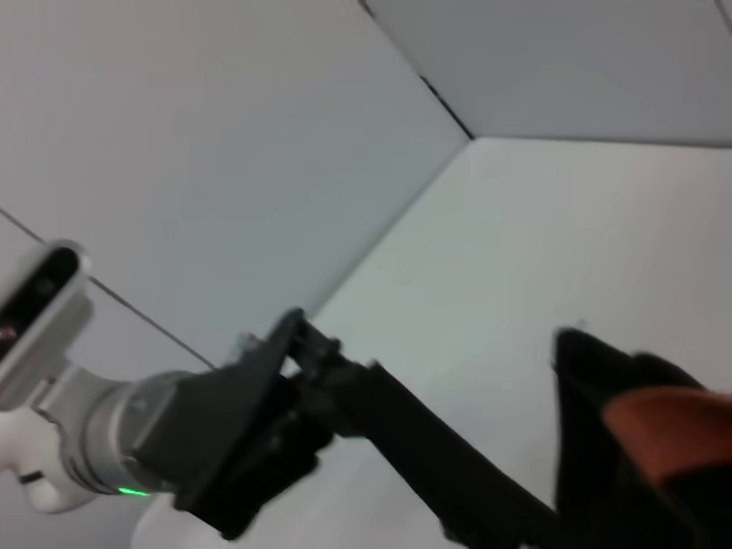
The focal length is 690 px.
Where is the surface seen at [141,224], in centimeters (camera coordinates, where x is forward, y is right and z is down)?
(72.1, -24.1, -5.3)

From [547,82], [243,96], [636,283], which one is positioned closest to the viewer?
[636,283]

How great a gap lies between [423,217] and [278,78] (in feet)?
0.726

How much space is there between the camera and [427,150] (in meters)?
0.848

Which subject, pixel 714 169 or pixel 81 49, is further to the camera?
pixel 81 49

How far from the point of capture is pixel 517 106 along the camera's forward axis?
722mm

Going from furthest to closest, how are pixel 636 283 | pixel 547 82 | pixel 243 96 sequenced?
1. pixel 243 96
2. pixel 547 82
3. pixel 636 283

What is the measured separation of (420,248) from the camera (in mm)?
749

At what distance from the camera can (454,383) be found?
56.6cm

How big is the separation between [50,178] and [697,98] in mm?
573

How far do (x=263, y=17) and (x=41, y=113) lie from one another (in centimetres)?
23.9

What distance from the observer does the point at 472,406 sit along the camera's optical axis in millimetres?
534

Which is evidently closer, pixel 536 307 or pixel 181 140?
pixel 536 307

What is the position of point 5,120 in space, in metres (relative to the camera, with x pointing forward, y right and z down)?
(0.644, -0.340, -0.143)

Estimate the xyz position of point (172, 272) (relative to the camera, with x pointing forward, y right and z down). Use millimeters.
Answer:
(747, -217, -4)

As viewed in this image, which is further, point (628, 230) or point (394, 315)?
point (394, 315)

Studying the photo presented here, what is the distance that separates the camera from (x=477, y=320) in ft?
1.969

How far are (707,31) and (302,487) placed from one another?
472 millimetres

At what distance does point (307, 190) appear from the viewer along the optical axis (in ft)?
2.600

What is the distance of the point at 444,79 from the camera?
2.581 feet

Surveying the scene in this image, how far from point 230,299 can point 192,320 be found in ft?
0.155

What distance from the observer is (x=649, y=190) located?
562 mm

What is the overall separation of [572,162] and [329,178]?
0.277 meters
